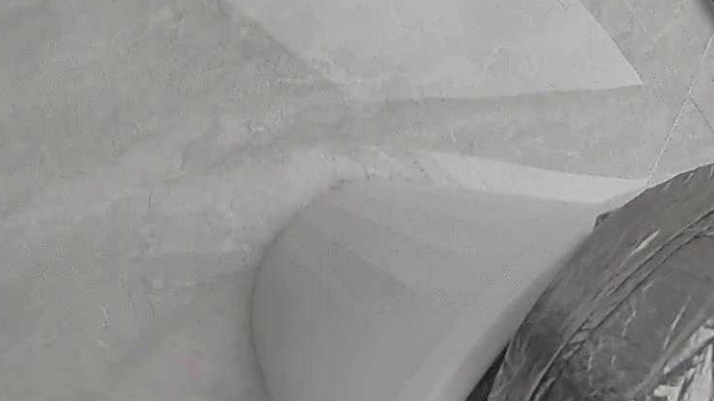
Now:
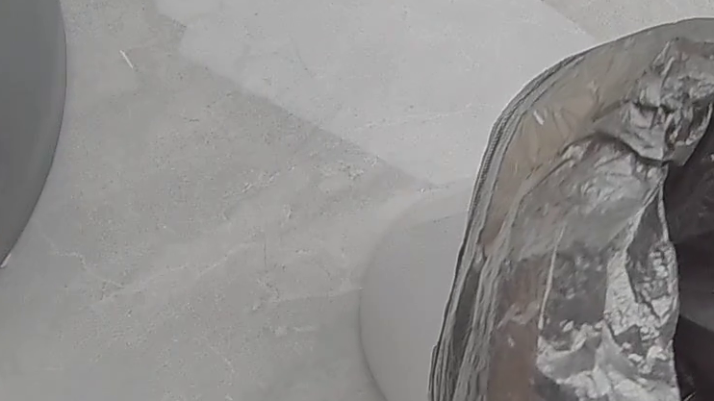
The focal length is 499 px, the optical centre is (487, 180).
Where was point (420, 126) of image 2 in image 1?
[334, 88]
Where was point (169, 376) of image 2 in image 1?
[43, 315]
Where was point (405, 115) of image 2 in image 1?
[320, 74]
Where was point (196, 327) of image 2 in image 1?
[73, 269]
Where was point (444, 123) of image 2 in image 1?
[359, 88]
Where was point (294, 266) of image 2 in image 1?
[180, 218]
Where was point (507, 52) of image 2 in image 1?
[442, 22]
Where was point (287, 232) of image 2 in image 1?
[176, 182]
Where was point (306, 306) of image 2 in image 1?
[187, 259]
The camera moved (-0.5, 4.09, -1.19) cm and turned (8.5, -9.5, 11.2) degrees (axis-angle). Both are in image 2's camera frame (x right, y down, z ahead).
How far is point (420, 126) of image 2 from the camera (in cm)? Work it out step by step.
Match in image 1: (334, 88)
Lens distortion: small
Corrected for the turn = (334, 88) rotated by (-8.5, 9.5, -11.2) degrees = (415, 187)
Shift in y = 187 − 126 = 61 px
Pixels from centre = 187 − 180 = 7 px
Depth = (focal length × move down − pixels from centre × move ahead) ÷ shift = (499 × 4.09 − 7 × (-1.19)) ÷ 61 = (2040.91 − (-8.33)) ÷ 61 = 2049.24 ÷ 61 = 33.6 cm
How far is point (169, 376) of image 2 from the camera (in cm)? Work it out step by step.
Match in image 1: (43, 315)
Lens distortion: too large to triangulate
Depth by eye ≈ 25.6 cm
